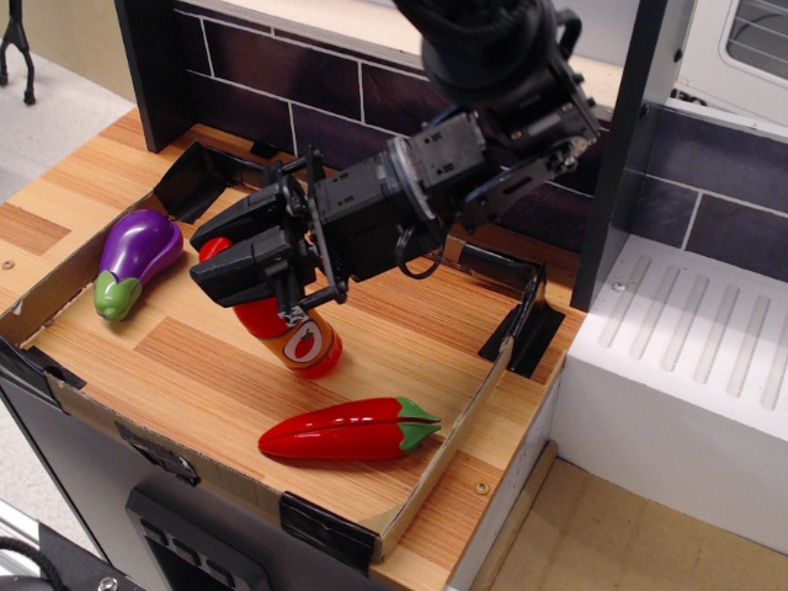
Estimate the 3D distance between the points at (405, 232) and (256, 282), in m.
0.073
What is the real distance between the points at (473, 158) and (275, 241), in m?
0.093
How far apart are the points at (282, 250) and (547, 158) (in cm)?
11.8
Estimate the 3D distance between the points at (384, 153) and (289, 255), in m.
0.063
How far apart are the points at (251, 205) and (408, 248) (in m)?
0.075
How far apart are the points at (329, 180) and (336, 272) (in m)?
0.047
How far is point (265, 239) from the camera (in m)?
0.329
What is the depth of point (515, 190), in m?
0.329
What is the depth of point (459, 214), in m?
0.334
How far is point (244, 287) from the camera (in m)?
0.347
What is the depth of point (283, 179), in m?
0.355
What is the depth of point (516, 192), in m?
0.332
